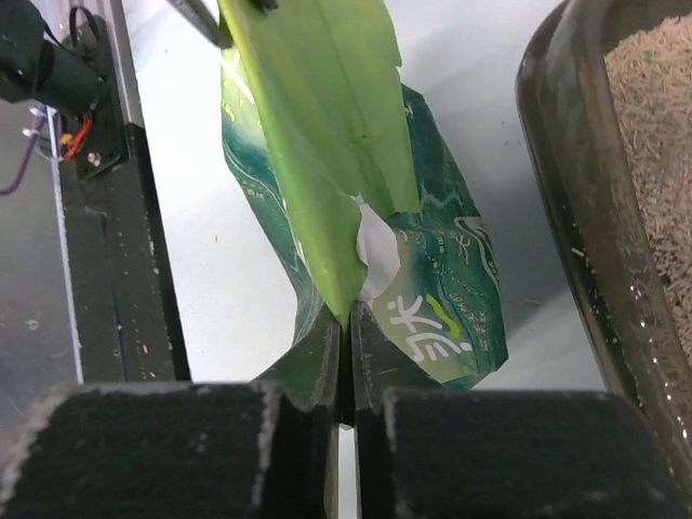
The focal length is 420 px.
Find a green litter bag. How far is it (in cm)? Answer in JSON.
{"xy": [340, 159], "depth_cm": 16.2}
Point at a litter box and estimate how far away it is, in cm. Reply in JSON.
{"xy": [563, 89], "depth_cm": 20.8}
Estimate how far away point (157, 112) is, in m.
0.451
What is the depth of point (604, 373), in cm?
21.2
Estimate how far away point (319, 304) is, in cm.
13.6
